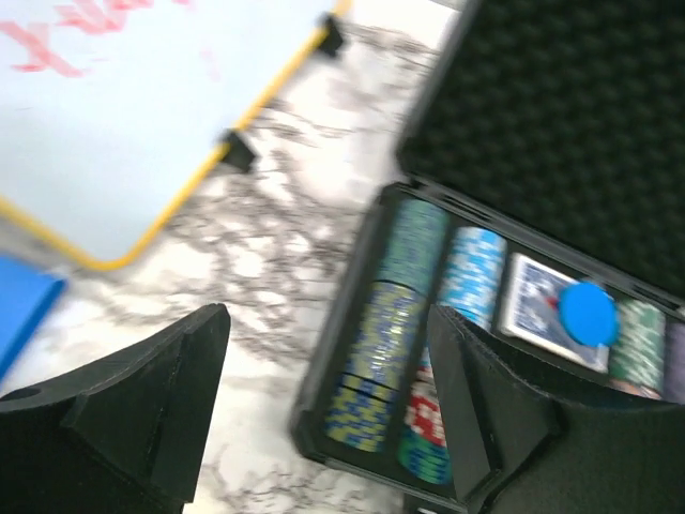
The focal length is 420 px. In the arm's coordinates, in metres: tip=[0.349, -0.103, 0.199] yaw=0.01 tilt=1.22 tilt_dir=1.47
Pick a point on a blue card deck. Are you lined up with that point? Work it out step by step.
Blue card deck: at (529, 318)
Where the gripper would land if lowered straight down: (267, 362)
Offset right in the picture ~ 0.187 m
Offset up in the picture ~ 0.030 m
Picture right, in the arm's axes = (cos(yaw), sin(yaw)) = (cos(0.01), sin(0.01)) = (1.000, 0.010)
Picture up, in the arm's axes = (-sin(yaw), cos(yaw)) = (-0.010, 1.000)
Move = offset right * picture right + offset up * picture up = 0.187 * (1.000, 0.010) + 0.030 * (-0.010, 1.000) = (0.187, 0.032) m
New position = tip + move = (0.349, -0.103) + (0.187, 0.032) = (0.536, -0.071) m
Distance to move = sqrt(0.187**2 + 0.032**2) = 0.190 m
Lined up (within 0.02 m)? 0.190 >= 0.02, so no
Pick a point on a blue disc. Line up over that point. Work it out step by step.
Blue disc: at (589, 315)
Where the gripper would land if lowered straight down: (267, 362)
Offset right in the picture ~ 0.227 m
Offset up in the picture ~ 0.032 m
Picture right, in the arm's axes = (cos(yaw), sin(yaw)) = (cos(0.01), sin(0.01)) = (1.000, 0.010)
Picture up, in the arm's axes = (-sin(yaw), cos(yaw)) = (-0.010, 1.000)
Move = offset right * picture right + offset up * picture up = 0.227 * (1.000, 0.010) + 0.032 * (-0.010, 1.000) = (0.227, 0.034) m
New position = tip + move = (0.349, -0.103) + (0.227, 0.034) = (0.576, -0.069) m
Distance to move = sqrt(0.227**2 + 0.034**2) = 0.230 m
Lined up to begin with (within 0.02 m)? 0.230 >= 0.02, so no
